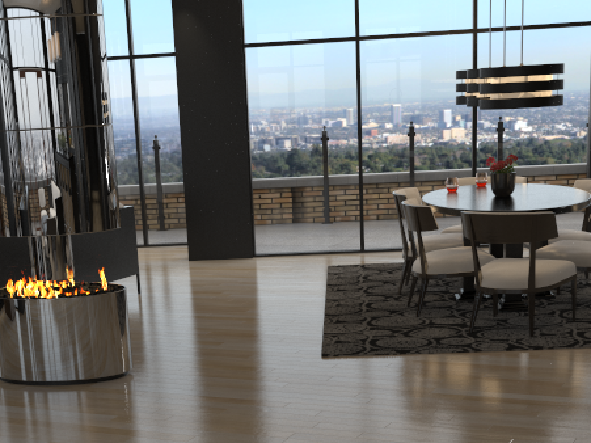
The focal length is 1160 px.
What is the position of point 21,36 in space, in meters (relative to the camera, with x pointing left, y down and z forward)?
(1.50, -1.00, 6.57)

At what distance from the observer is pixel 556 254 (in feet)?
27.3

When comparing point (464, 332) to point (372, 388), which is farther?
point (464, 332)

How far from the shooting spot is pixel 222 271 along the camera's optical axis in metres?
11.0

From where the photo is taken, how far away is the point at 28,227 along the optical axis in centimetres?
670

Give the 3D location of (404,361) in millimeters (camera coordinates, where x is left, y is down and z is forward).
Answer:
(-664, 842, 7056)

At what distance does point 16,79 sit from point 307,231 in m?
5.58

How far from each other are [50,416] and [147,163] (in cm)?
713

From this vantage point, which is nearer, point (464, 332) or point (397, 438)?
point (397, 438)

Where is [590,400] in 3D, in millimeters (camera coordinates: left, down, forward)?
(-1524, 919, 6004)

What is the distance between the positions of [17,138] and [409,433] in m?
2.81

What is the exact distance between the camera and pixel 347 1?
11603 millimetres

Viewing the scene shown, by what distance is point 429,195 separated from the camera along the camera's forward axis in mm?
9175

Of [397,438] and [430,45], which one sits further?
[430,45]

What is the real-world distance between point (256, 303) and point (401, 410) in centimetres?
344

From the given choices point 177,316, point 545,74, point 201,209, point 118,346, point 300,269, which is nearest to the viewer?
point 118,346

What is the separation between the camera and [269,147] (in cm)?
1179

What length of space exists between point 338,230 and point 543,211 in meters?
4.14

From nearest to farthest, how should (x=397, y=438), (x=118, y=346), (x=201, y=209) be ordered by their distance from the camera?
(x=397, y=438) < (x=118, y=346) < (x=201, y=209)

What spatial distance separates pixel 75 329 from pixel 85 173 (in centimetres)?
90

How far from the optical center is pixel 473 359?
7.01 metres

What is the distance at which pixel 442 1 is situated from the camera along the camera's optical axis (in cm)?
1155

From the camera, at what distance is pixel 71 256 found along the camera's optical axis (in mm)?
6982
